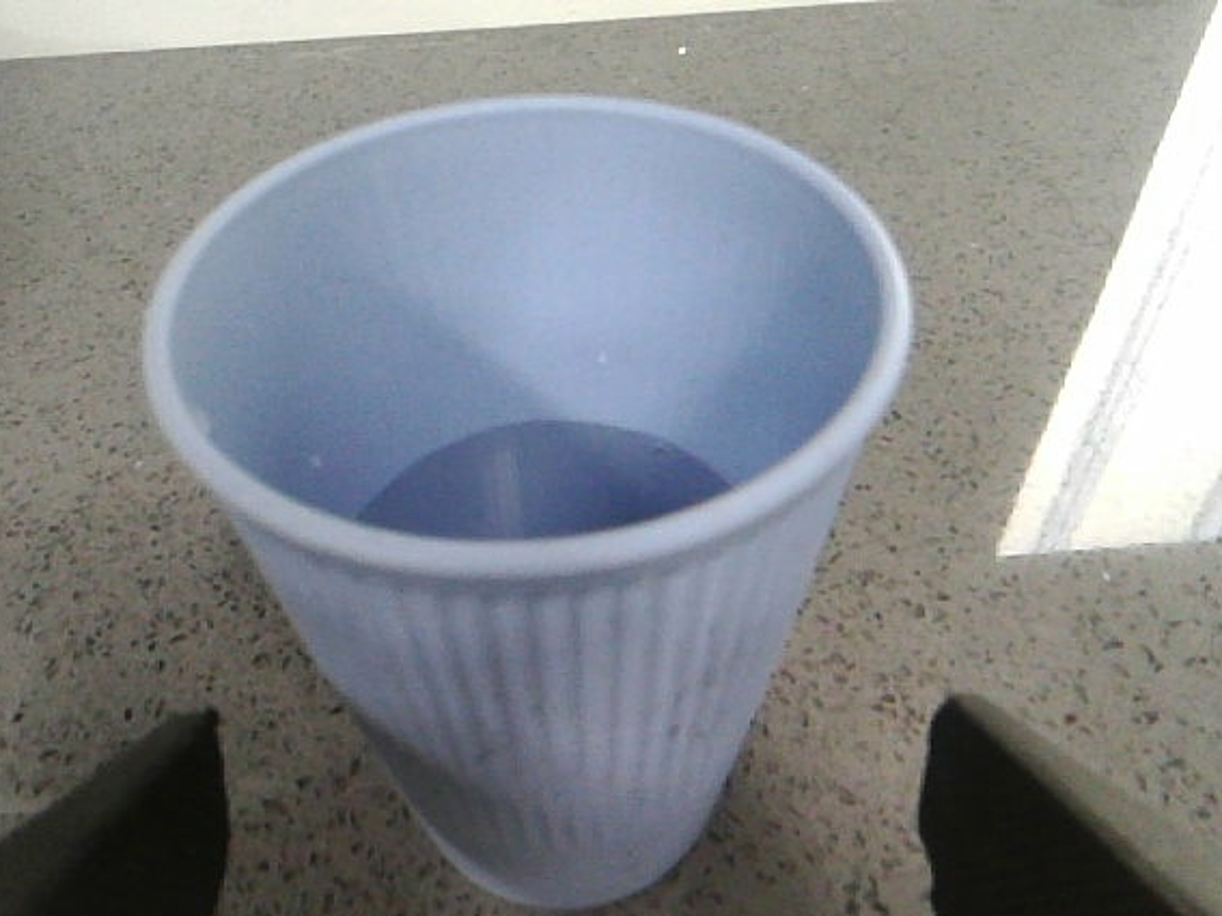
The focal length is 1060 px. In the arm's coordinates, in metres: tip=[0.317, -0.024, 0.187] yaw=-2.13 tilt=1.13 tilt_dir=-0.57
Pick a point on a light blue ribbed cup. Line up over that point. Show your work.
Light blue ribbed cup: pixel (457, 270)
Going straight down, the gripper lands at: (596, 783)
Offset right in the picture ≈ -0.019 m
Offset up in the picture ≈ 0.074 m
Picture right, in the arm's axes = (cos(yaw), sin(yaw)) = (cos(-2.13), sin(-2.13)) = (-0.531, -0.848)
Picture up, in the arm's axes = (-sin(yaw), cos(yaw)) = (0.848, -0.531)
Move = offset right * picture right + offset up * picture up = -0.019 * (-0.531, -0.848) + 0.074 * (0.848, -0.531) = (0.073, -0.023) m
Target = tip + move = (0.317, -0.024) + (0.073, -0.023) = (0.390, -0.047) m
Length of the move = sqrt(0.073^2 + (-0.023)^2) = 0.077 m
Lined up to begin with (within 0.02 m)? 0.077 >= 0.02, so no
